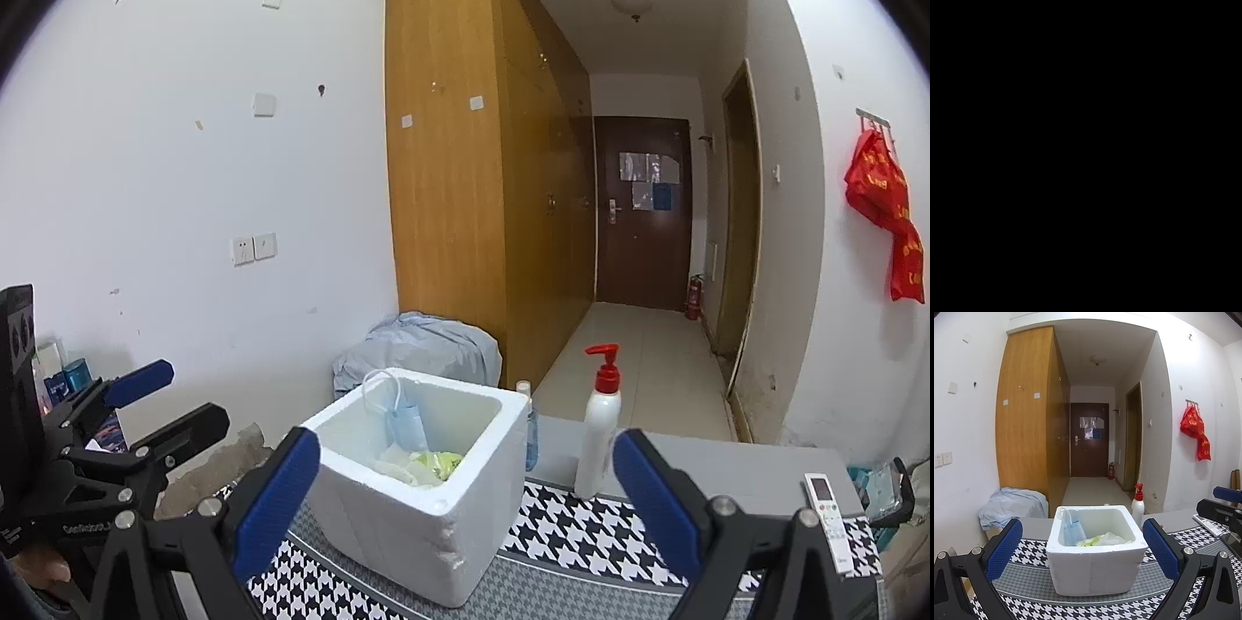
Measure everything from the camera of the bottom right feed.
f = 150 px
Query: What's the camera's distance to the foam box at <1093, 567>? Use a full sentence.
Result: The z-distance from the camera to the foam box at <1093, 567> is 0.21 m.
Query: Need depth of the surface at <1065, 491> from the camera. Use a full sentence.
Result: The image puts the surface at <1065, 491> at a depth of 2.92 m.
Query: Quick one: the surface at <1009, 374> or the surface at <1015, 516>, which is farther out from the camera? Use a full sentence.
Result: Comparing how far the surface at <1015, 516> and the surface at <1009, 374> are from the camera, the farther is the surface at <1009, 374>.
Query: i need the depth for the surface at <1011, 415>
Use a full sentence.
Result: The z-distance from the camera to the surface at <1011, 415> is 1.30 m.
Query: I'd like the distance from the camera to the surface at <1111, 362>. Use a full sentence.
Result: The image puts the surface at <1111, 362> at a depth of 2.15 m.
